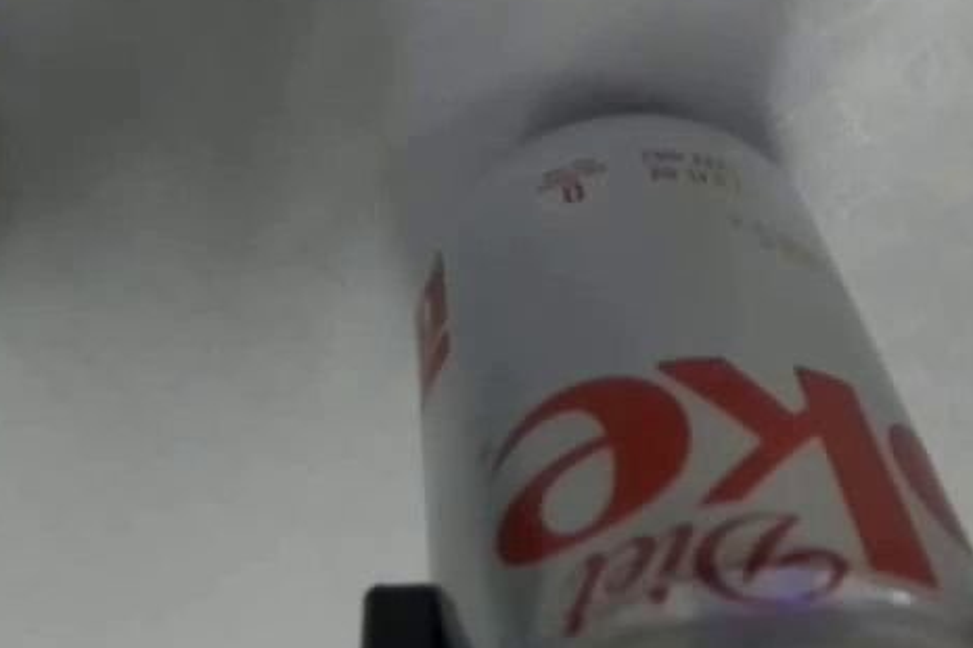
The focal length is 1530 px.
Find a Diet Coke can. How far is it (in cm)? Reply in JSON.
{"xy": [729, 611], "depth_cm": 12.9}
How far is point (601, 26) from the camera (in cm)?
20.8
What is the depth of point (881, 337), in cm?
23.5
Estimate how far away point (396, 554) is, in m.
0.26
